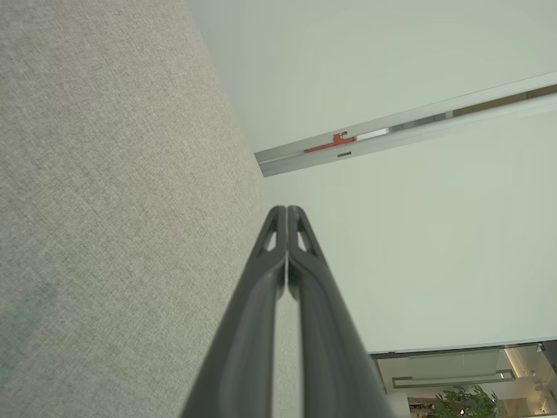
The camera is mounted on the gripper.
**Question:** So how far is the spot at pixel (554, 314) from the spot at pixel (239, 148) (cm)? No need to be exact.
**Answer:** 125

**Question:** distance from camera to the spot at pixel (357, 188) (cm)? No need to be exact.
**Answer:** 78

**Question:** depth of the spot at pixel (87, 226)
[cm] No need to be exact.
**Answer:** 16

